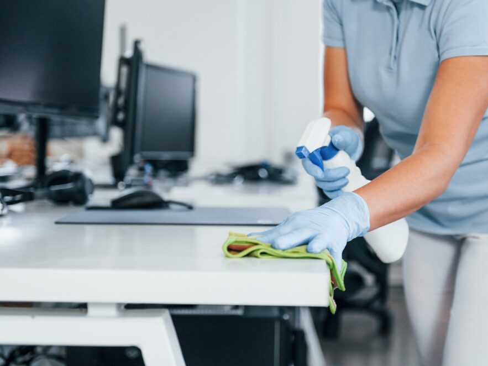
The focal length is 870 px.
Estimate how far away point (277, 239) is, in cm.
116.7
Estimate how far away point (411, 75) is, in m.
1.579
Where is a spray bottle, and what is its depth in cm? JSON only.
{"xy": [337, 158], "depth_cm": 145.3}
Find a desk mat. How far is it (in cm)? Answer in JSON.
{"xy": [180, 217], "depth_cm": 153.4}
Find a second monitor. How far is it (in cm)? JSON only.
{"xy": [164, 114], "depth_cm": 289.2}
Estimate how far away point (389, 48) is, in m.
1.611
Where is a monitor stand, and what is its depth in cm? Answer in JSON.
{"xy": [41, 151], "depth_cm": 198.8}
